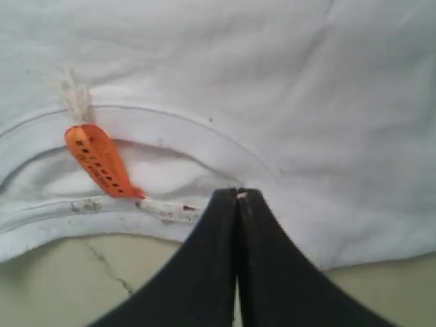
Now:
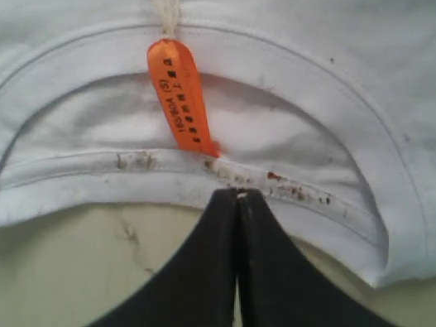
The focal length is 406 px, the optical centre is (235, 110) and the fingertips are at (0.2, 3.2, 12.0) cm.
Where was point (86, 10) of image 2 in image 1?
[21, 103]
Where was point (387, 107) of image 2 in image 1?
[260, 149]
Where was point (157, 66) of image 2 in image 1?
[73, 146]
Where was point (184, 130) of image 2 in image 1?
[108, 185]
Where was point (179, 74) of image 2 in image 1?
[91, 150]
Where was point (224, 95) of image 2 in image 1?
[139, 151]
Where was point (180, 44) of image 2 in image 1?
[89, 125]
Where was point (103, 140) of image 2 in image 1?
[58, 193]
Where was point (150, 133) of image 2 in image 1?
[90, 186]
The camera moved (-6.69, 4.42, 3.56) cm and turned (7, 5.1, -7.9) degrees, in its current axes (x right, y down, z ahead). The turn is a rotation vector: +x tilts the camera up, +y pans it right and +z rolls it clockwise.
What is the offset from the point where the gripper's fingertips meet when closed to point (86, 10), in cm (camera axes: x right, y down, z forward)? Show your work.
Same point in image 1: (21, 103)
Lens distortion: small
Without the rotation = (21, 103) rotated by (-7, -5.1, 7.9) degrees = (-28, 120)
Disparity in x = -28 - 86 = -114 px
Pixels from centre = -28 - 235 = -263 px
Depth = (focal length · move right - pixels from centre · move ahead) / disparity = (406 · (-6.69) - (-263) · 3.56) / (-114) = (-2716.14 - (-936.28)) / (-114) = -1779.86 / (-114) = 15.6 cm
Right of the camera = (x - centre x) · depth / focal length = (86 - 235) · 15.6 / 406 = -5.7 cm
Down from the camera = (y - centre y) · depth / focal length = (10 - 110) · 15.6 / 406 = -3.8 cm
Offset = (right, down, depth) - fingertips = (-5.7, -3.8, 15.6) - (0.2, 3.2, 12.0) = (-5.9, -7.0, 3.6) cm
Between the fingers? no
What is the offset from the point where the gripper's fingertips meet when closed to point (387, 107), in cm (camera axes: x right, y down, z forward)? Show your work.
Same point in image 1: (260, 149)
Lens distortion: small
Without the rotation = (260, 149) rotated by (-7, -5.1, 7.9) degrees = (215, 200)
Disparity in x = 215 - 387 = -172 px
Pixels from centre = 215 - 235 = -20 px
Depth = (focal length · move right - pixels from centre · move ahead) / disparity = (406 · (-6.69) - (-20) · 3.56) / (-172) = (-2716.14 - (-71.2)) / (-172) = -2644.94 / (-172) = 15.4 cm
Right of the camera = (x - centre x) · depth / focal length = (387 - 235) · 15.4 / 406 = 5.8 cm
Down from the camera = (y - centre y) · depth / focal length = (107 - 110) · 15.4 / 406 = -0.1 cm
Offset = (right, down, depth) - fingertips = (5.8, -0.1, 15.4) - (0.2, 3.2, 12.0) = (5.6, -3.3, 3.4) cm
Between the fingers? no
